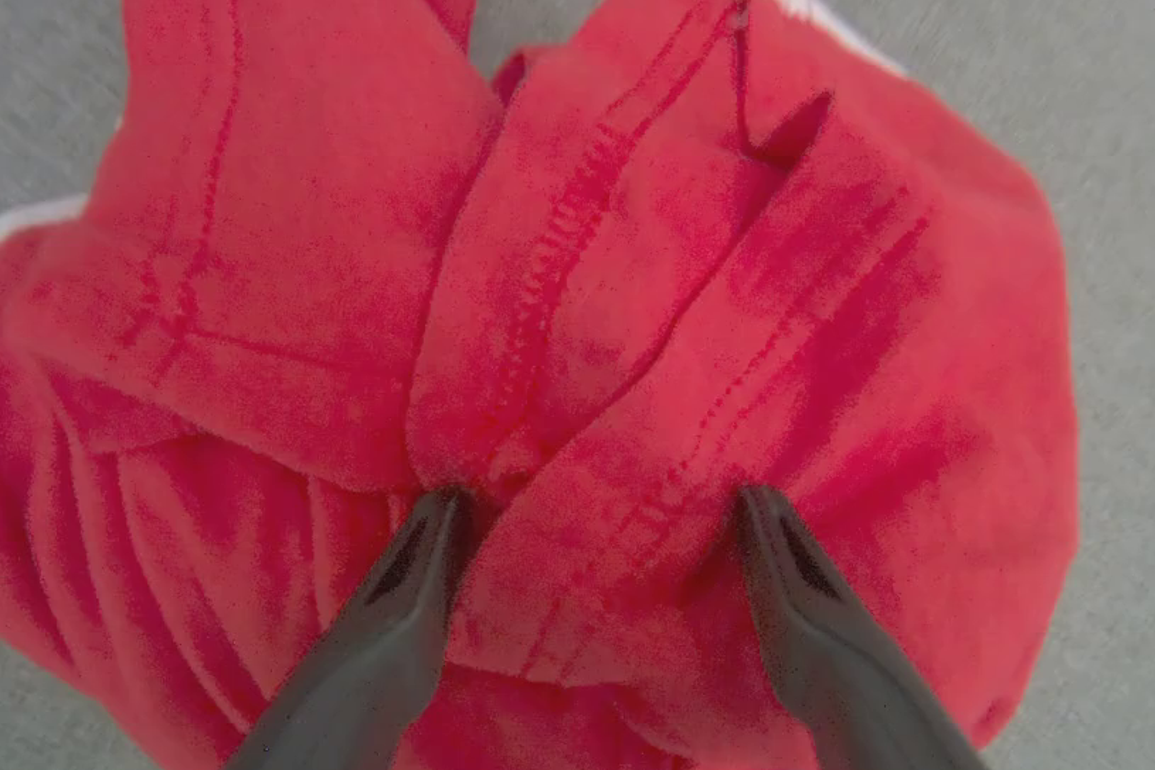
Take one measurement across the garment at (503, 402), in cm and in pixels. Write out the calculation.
True size ≈ 17.9 cm
Endpoints: (79, 213), (1039, 641)
Size in the image = √((1039 - 79)² + (641 - 213)²) = 1051 px
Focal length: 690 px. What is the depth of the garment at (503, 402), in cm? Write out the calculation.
Depth = focal length · true size / size in the image = 690 · 17.9 / 1051 = 11.8 cm
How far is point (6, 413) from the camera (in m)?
0.114
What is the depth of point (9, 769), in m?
0.136
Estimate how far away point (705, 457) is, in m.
0.110
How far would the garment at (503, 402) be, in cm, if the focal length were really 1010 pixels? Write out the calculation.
Depth = focal length · true size / size in the image = 1010 · 17.9 / 1051 = 17.2 cm
